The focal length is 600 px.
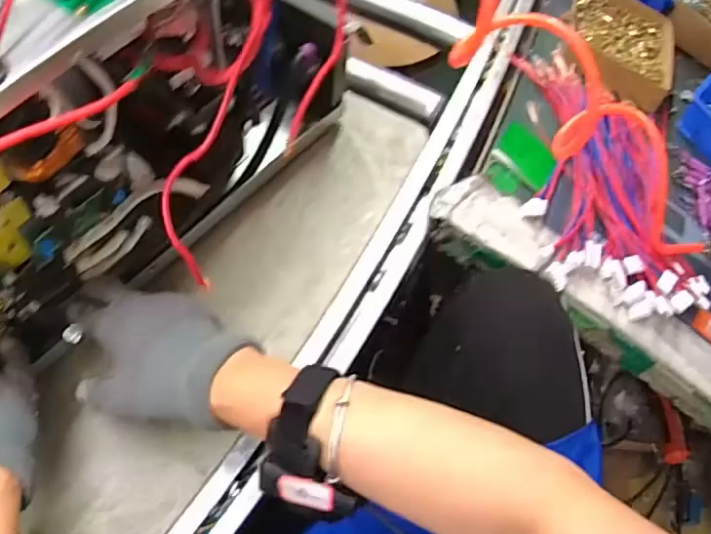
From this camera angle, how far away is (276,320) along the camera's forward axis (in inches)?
18.98

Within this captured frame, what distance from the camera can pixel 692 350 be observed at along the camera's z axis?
521 mm

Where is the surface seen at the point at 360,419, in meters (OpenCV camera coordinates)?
(0.005, 0.081, 0.323)

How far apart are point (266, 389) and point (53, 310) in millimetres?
190

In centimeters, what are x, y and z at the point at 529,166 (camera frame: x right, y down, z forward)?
(17.5, -9.5, 56.4)

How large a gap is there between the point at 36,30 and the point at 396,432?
28.1 centimetres

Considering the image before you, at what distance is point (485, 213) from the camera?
0.53 metres

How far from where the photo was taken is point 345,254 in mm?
524

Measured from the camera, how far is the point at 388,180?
0.57 meters

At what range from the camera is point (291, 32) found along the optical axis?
54.2cm

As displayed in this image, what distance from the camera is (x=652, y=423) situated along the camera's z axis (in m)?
0.83

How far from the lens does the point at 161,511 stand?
39.8 centimetres

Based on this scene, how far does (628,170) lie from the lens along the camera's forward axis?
57.6 centimetres

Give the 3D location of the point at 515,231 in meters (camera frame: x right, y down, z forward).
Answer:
(0.147, -0.032, 0.530)
